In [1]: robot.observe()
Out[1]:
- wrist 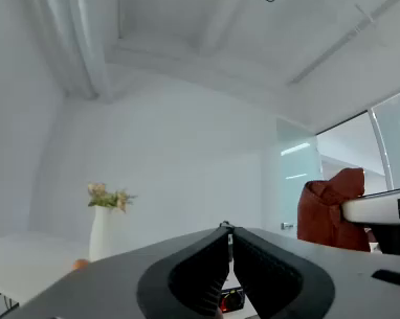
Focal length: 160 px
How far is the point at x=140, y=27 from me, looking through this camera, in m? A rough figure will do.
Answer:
1.8 meters
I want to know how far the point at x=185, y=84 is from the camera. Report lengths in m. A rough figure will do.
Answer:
1.7 meters
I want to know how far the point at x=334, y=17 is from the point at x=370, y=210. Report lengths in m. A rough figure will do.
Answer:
2.4 meters
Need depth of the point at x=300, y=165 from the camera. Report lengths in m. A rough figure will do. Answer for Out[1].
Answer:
1.8 meters
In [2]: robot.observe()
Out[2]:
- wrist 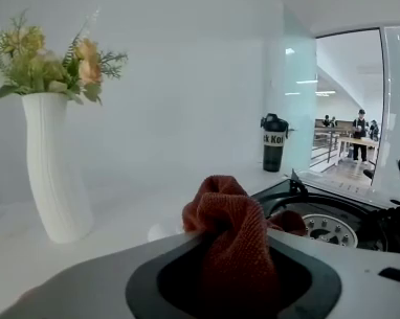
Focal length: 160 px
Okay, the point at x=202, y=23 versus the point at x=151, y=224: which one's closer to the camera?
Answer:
the point at x=151, y=224
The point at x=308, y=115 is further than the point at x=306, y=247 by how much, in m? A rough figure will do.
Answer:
1.6 meters
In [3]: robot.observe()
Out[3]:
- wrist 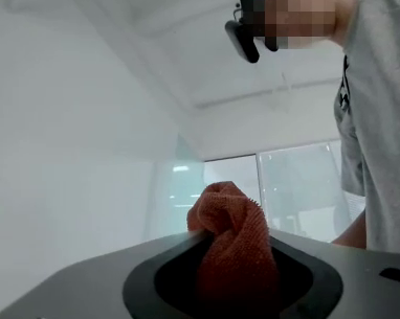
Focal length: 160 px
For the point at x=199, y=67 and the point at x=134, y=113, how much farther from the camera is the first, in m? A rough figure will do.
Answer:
0.6 meters
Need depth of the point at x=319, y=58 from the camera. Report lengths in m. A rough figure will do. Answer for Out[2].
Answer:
1.6 meters
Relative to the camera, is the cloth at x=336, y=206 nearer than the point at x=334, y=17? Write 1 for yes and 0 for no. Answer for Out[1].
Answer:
1
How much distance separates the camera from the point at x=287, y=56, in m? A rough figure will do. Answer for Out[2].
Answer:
1.2 meters
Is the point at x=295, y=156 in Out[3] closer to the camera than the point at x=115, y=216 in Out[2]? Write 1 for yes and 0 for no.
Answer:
0
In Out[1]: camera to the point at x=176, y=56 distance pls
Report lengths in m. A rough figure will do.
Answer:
1.8 meters
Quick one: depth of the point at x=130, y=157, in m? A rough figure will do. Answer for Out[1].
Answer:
1.3 meters
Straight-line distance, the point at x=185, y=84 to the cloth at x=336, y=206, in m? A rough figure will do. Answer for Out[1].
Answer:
1.8 meters
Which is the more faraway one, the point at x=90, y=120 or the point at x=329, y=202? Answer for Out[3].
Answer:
the point at x=329, y=202
